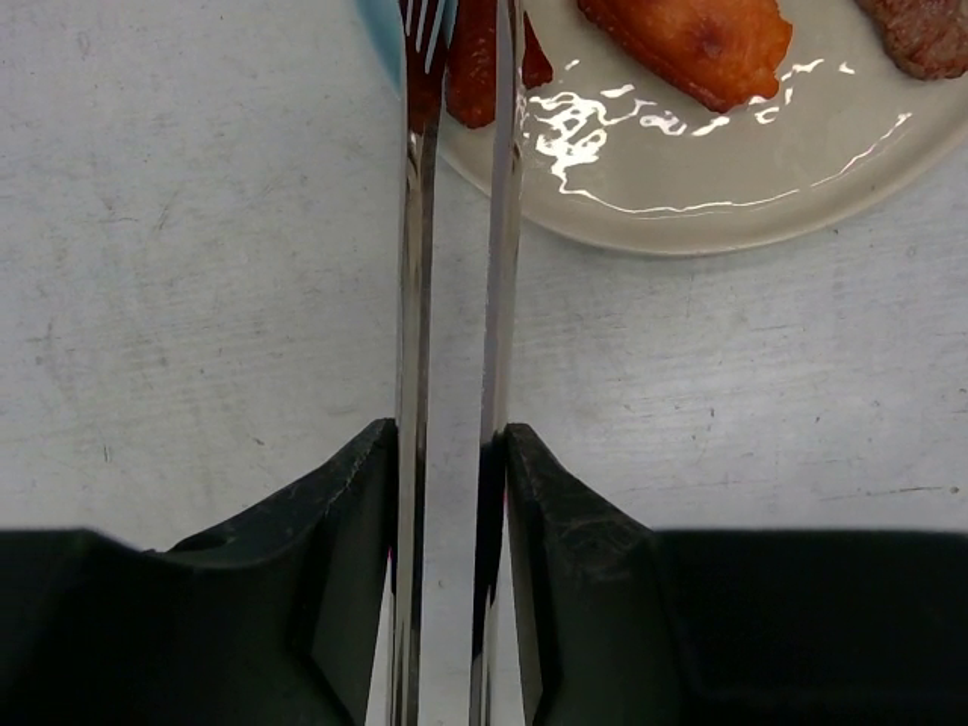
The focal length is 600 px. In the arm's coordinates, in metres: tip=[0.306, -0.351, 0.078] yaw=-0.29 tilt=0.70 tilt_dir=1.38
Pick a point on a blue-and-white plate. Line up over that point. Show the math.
Blue-and-white plate: at (726, 197)
Where the gripper would land: (474, 382)
Offset right in the picture ≈ 0.079 m
Offset up in the picture ≈ 0.062 m
Picture right, in the arm's axes = (cos(yaw), sin(yaw)) = (cos(-0.29), sin(-0.29)) = (0.958, -0.286)
Picture up, in the arm's axes = (-sin(yaw), cos(yaw)) = (0.286, 0.958)
Move = offset right × picture right + offset up × picture up = 0.079 × (0.958, -0.286) + 0.062 × (0.286, 0.958) = (0.093, 0.037) m
New position = tip + move = (0.306, -0.351) + (0.093, 0.037) = (0.399, -0.314) m
Distance to move = √(0.093² + 0.037²) = 0.100 m
Lined up to begin with (within 0.02 m)? 0.100 ≥ 0.02, so no
